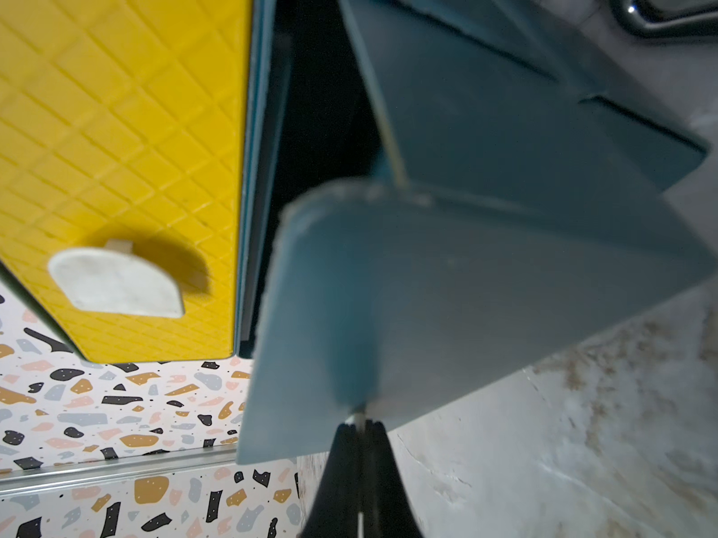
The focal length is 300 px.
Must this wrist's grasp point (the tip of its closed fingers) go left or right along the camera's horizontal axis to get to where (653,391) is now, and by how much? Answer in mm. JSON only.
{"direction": "right", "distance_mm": 112}

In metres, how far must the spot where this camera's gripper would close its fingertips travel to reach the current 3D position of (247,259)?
0.077

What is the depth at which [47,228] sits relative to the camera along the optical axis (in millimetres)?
93

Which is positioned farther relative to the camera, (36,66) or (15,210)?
(15,210)

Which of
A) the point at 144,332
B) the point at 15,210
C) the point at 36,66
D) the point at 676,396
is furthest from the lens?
the point at 144,332

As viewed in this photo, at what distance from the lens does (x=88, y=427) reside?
0.560 m

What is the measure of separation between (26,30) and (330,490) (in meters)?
0.108

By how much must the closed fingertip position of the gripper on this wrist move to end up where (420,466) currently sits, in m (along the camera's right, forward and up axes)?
(0.050, 0.158, -0.105)

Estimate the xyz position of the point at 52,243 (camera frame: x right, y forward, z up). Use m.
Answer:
(-0.098, 0.097, 0.008)

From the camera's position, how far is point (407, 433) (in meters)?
0.275

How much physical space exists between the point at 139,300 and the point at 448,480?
22.6cm

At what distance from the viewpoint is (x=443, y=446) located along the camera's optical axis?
22.8 cm

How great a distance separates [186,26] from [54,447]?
82.0 cm

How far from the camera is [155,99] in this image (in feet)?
0.241

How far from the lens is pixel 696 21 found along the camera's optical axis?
0.104 metres

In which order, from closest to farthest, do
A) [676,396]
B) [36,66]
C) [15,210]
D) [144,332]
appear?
[36,66]
[15,210]
[676,396]
[144,332]

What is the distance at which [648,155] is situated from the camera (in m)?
0.099

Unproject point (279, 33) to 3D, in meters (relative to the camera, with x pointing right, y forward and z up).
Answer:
(-0.019, 0.072, 0.052)

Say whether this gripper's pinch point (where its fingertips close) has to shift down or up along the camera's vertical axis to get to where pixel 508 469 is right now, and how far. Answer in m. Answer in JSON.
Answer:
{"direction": "down", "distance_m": 0.058}

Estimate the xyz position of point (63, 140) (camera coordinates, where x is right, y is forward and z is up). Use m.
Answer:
(-0.075, 0.077, 0.030)

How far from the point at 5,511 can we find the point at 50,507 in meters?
0.066

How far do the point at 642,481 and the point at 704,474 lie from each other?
0.021 metres

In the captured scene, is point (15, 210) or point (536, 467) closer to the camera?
point (15, 210)

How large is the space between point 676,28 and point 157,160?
183 mm

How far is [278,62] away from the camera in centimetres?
7.6

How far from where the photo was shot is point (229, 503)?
26.41 inches

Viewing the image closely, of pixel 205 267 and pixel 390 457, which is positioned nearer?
pixel 390 457
